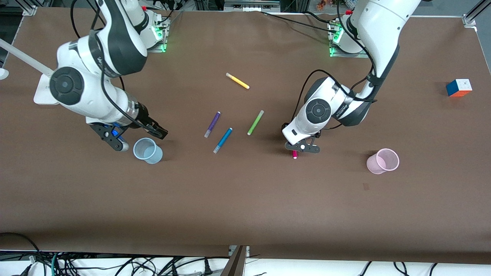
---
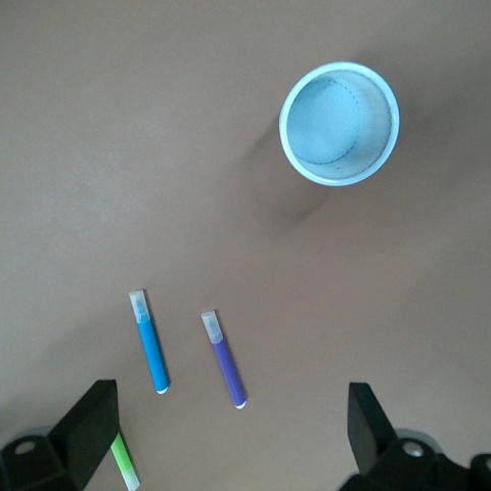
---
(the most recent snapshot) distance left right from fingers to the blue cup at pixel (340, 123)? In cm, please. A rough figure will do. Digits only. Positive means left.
-9
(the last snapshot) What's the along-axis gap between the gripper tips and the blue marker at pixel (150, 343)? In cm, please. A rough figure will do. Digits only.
28
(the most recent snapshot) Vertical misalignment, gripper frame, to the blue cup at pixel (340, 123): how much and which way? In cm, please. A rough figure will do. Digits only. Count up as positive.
15
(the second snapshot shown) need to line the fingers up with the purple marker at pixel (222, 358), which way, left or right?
left
